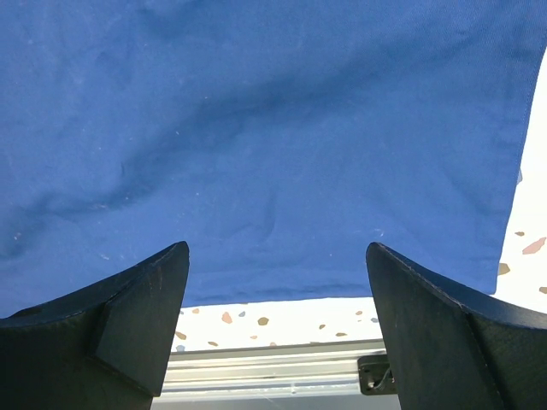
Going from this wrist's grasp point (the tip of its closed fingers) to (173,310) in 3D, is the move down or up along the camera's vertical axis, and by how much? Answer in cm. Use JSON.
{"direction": "down", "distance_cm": 2.1}

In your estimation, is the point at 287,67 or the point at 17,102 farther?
the point at 17,102

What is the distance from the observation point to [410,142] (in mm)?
228

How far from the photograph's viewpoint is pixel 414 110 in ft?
0.71

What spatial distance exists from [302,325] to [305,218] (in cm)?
15.2

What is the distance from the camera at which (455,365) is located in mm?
74

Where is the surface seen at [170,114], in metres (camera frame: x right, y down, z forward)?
(-0.073, -0.063, 0.223)

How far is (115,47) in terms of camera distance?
20.5 cm

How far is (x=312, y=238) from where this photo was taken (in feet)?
0.92

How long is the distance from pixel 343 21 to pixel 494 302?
0.555ft

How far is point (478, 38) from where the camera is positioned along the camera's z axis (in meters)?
0.19

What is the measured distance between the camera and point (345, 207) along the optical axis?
0.858ft

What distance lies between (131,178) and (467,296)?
23.9 cm

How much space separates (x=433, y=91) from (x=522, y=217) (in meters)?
0.15

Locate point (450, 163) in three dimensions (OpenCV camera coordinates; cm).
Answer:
(11.8, -3.2, 23.2)

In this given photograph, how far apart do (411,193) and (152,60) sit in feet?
0.65

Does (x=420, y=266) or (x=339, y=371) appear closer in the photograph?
(x=420, y=266)

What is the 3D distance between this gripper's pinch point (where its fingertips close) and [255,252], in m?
0.15

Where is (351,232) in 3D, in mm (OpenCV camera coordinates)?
(58, 18, 274)

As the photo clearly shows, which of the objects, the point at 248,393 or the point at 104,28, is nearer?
the point at 104,28

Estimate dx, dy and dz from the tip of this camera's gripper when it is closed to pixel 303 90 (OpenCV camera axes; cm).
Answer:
(1.6, -9.3, 6.3)

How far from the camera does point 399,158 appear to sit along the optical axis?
23.6cm

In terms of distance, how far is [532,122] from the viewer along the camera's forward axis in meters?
0.23

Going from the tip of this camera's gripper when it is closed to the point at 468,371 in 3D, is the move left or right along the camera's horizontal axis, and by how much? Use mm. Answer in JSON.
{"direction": "right", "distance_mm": 41}

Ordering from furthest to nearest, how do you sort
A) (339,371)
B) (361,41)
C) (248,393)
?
(248,393) → (339,371) → (361,41)

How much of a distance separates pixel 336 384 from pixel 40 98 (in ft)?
1.39

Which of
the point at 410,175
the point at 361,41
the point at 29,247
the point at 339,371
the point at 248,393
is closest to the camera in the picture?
the point at 361,41
